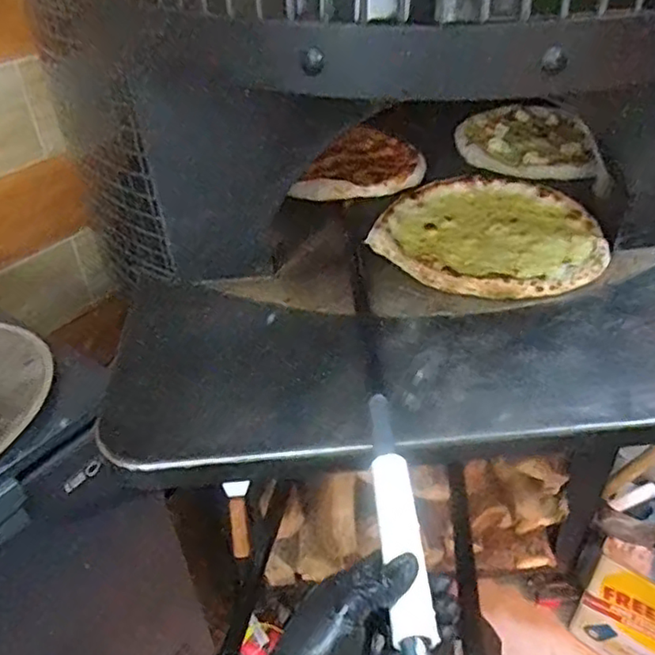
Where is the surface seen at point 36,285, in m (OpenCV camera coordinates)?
(-0.697, -0.102, 1.472)

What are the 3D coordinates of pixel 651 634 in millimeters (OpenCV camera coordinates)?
(693, 656, 1313)

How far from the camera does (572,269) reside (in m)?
0.765

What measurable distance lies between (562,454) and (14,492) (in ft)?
3.147

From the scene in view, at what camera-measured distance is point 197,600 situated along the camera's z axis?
3.732 feet

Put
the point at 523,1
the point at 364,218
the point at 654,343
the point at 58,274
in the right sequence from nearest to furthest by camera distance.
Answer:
the point at 523,1 < the point at 654,343 < the point at 364,218 < the point at 58,274

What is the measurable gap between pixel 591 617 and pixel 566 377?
1.064 meters

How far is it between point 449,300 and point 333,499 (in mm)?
570

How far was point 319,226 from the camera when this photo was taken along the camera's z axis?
35.39 inches

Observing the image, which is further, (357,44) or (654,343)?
(654,343)

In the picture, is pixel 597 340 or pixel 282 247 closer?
pixel 597 340

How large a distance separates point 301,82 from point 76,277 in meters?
1.211

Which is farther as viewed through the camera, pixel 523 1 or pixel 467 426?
pixel 467 426

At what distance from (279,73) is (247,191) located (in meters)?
0.216

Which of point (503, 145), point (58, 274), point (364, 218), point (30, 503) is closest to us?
point (30, 503)

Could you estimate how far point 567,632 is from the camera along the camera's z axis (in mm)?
1526

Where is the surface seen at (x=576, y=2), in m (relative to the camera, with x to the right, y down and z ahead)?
(0.173, -0.226, 0.427)

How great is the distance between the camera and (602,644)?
1.447 m

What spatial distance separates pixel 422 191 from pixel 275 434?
51.2 centimetres

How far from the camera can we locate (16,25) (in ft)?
4.446

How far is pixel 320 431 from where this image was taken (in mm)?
596

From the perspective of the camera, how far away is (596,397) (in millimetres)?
619

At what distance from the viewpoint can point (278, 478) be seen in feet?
3.830
